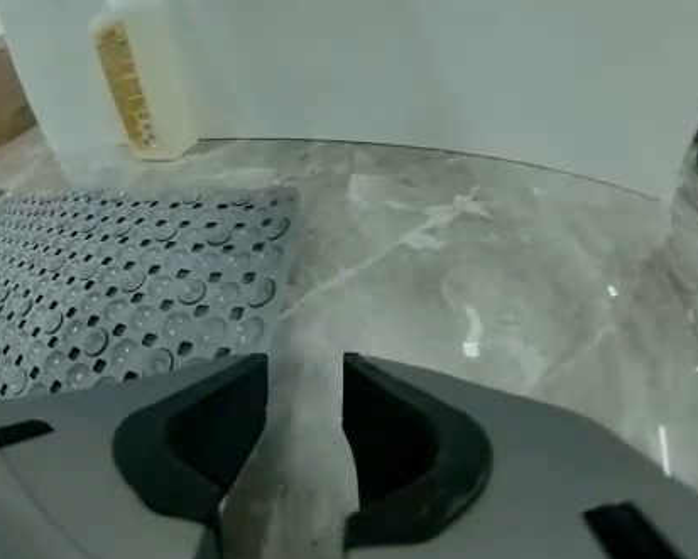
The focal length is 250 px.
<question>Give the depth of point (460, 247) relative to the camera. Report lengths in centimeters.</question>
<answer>22 cm.</answer>
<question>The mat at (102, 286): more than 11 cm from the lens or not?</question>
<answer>Yes.</answer>
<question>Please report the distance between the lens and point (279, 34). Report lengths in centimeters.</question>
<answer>20 cm.</answer>
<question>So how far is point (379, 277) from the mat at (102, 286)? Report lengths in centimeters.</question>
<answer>23 cm.</answer>
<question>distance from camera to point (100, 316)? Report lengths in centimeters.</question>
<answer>14 cm.</answer>
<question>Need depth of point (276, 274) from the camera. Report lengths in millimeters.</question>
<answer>186 mm.</answer>
